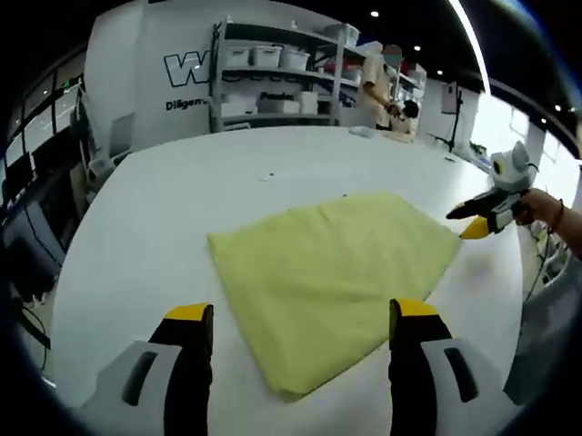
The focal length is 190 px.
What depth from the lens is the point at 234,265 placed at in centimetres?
20.5

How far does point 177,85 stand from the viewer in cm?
156.1

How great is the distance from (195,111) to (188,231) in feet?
7.75

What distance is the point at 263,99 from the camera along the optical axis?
89.60 inches

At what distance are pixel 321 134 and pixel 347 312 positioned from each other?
85.2cm

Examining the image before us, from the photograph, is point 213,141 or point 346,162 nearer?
point 346,162

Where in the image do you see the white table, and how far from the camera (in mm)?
(164, 208), 291 mm

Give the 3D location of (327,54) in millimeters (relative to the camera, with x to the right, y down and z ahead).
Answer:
(525, -2646, 2260)

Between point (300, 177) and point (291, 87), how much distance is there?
8.837ft

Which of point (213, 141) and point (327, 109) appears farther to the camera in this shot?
point (327, 109)

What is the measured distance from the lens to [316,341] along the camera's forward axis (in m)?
0.14

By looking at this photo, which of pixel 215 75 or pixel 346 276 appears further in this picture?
pixel 215 75

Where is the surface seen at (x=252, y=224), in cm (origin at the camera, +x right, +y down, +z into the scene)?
(-6.1, 0.9, 27.0)

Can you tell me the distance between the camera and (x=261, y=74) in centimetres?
190.0

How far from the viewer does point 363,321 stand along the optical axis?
16.1 cm

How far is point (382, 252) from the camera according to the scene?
0.781ft

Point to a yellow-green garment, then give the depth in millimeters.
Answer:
(332, 272), 207 millimeters

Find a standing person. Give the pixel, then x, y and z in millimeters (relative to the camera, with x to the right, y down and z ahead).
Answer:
(375, 82), at (647, -1105, 1181)

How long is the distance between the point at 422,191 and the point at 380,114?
125.4 cm

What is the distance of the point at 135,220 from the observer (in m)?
0.26
